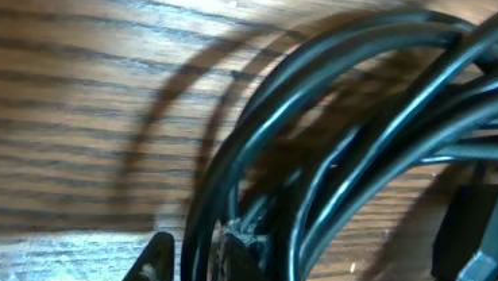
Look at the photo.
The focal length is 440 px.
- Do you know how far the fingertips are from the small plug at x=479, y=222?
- 0.078 m.
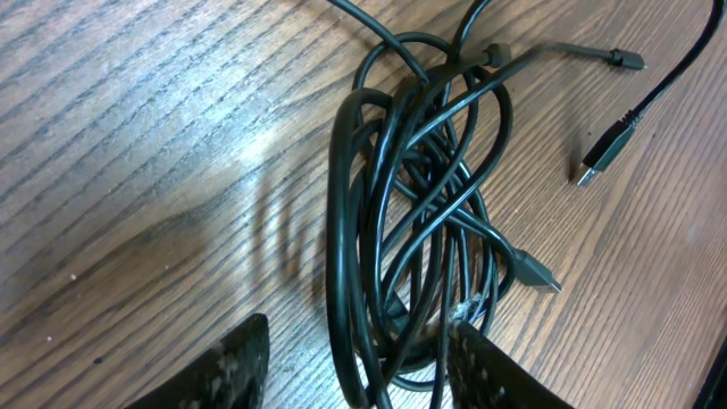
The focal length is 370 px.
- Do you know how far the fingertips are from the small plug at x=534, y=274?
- 0.138 m.
